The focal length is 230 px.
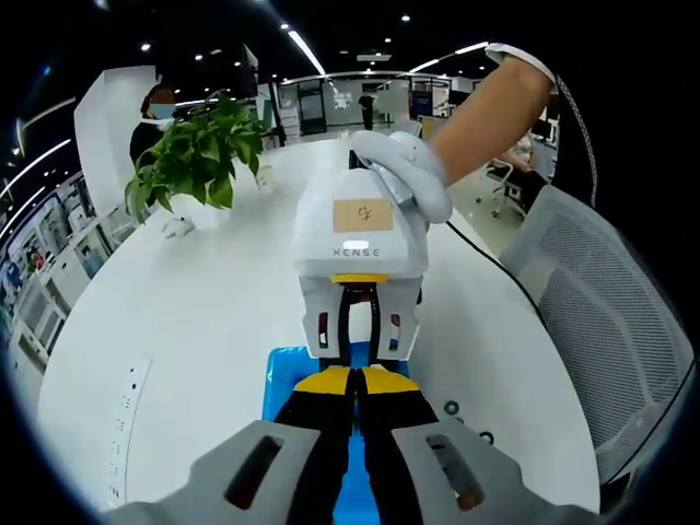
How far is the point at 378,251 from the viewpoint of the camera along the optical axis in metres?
0.091

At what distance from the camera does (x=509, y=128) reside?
0.178 metres

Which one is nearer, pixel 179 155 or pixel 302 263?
pixel 302 263

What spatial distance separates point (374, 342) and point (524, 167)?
2055mm

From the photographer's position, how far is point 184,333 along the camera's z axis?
268 mm

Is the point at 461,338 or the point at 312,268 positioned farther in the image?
the point at 461,338

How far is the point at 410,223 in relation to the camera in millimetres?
105

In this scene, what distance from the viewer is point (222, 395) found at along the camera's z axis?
199 mm

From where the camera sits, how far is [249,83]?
1.211 m

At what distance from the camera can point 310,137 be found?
212.42 inches

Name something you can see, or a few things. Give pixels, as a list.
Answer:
- mesh chair (596,317)

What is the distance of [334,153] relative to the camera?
1.059 m

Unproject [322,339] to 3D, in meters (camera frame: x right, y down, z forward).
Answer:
(-0.023, 0.055, 0.159)

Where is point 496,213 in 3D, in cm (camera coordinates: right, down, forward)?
(143.4, -49.5, 197.3)

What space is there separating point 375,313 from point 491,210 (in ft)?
7.944

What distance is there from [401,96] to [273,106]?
209.02 inches

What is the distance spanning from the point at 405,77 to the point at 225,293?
22.428ft

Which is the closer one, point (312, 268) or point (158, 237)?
point (312, 268)
